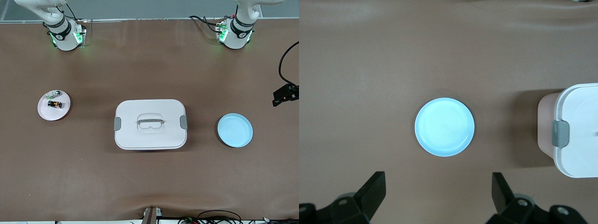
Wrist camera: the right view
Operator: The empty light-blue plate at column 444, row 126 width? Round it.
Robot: 19 cm.
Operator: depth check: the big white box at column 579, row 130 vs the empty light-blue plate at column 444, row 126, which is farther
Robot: The empty light-blue plate.
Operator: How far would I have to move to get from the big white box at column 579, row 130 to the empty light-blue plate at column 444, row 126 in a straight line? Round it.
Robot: 36 cm.
